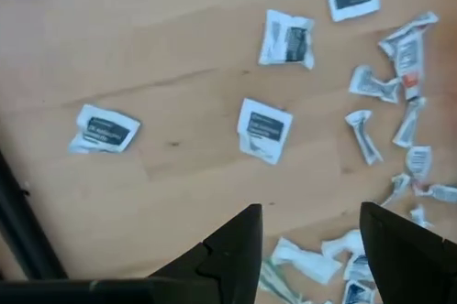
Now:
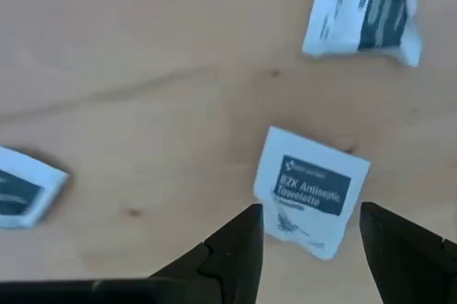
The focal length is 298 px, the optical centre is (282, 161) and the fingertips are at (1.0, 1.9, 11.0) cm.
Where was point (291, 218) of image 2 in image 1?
[255, 143]
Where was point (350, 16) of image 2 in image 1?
[280, 46]
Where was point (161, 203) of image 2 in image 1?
[189, 138]
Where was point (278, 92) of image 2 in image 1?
[247, 81]
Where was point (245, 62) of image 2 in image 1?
[231, 67]
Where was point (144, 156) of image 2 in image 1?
[180, 113]
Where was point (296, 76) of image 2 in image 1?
[256, 74]
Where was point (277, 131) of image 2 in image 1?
[248, 100]
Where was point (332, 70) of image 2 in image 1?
[273, 71]
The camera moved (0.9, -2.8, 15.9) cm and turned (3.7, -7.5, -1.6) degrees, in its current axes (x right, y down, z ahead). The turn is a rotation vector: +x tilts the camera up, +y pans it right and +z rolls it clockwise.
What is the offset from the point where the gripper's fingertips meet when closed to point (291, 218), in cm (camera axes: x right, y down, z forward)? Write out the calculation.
In image 1: (255, 143)
Lens distortion: small
With the camera's turn undone = (255, 143) rotated by (-3.7, 7.5, 1.6) degrees = (294, 162)
Parallax in y = 162 - 218 = -56 px
Pixels from centre = 162 - 161 = 1 px
Depth = (focal length * move down - pixels from centre * move ahead) / parallax = (298 * (-2.8) - 1 * 15.9) / (-56) = (-834.4 - 15.9) / (-56) = -850.3 / (-56) = 15.2 cm
Right of the camera = (x - centre x) * depth / focal length = (291 - 282) * 15.2 / 298 = 0.5 cm
Down from the camera = (y - centre y) * depth / focal length = (218 - 161) * 15.2 / 298 = 2.9 cm
From the fingertips = (right, down, depth) - fingertips = (0.5, 2.9, 15.2) - (1.0, 1.9, 11.0) = (-0.5, 1.0, 4.2) cm
Between the fingers? no
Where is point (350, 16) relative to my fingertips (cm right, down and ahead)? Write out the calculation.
In image 1: (280, 46)
Lens distortion: small
With the camera's turn undone = (280, 46) rotated by (-3.7, 7.5, 1.6) degrees = (322, 67)
Parallax in y = 67 - 16 = 51 px
Pixels from centre = 67 - 161 = -94 px
Depth = (focal length * move down - pixels from centre * move ahead) / parallax = (298 * (-2.8) - (-94) * 15.9) / 51 = (-834.4 - (-1494.6)) / 51 = 660.2 / 51 = 12.9 cm
Right of the camera = (x - centre x) * depth / focal length = (350 - 282) * 12.9 / 298 = 2.9 cm
Down from the camera = (y - centre y) * depth / focal length = (16 - 161) * 12.9 / 298 = -6.3 cm
From the fingertips = (right, down, depth) - fingertips = (2.9, -6.3, 12.9) - (1.0, 1.9, 11.0) = (1.9, -8.2, 1.9) cm
Between the fingers? no
